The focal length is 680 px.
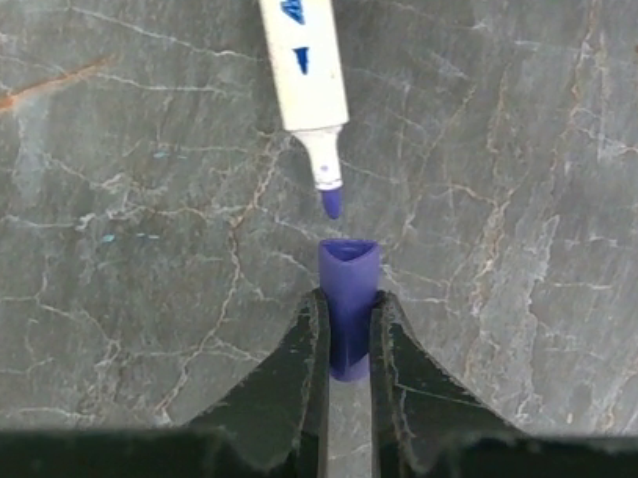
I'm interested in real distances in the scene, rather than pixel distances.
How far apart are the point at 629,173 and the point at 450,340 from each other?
0.251ft

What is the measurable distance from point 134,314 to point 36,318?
1.8 centimetres

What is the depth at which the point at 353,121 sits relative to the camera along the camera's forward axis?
15.2cm

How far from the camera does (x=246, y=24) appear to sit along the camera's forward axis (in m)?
0.134

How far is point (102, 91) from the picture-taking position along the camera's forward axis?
0.416ft

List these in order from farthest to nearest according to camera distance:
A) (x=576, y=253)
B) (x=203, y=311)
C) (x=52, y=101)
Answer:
(x=576, y=253)
(x=203, y=311)
(x=52, y=101)

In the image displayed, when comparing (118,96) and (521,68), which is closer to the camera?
(118,96)

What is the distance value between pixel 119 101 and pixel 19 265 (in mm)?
36

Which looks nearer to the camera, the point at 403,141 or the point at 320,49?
the point at 320,49

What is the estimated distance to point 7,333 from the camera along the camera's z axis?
133mm

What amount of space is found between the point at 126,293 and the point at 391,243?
0.064 metres

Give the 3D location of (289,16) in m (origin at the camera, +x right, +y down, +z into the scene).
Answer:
(-0.005, -0.040, 0.121)

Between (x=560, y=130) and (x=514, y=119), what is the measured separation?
0.057 ft

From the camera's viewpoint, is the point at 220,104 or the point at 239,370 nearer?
the point at 220,104

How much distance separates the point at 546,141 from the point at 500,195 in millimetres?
20

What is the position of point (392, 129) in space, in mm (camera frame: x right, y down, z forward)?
(17, -26, 157)

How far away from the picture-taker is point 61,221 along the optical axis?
0.131 meters

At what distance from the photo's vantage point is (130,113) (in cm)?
13.0

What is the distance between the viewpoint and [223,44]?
0.134 meters

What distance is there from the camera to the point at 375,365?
0.102 meters

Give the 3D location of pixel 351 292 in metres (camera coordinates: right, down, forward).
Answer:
(0.007, 0.011, 0.138)

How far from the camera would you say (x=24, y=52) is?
0.391 feet

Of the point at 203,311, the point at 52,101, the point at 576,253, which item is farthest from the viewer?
the point at 576,253
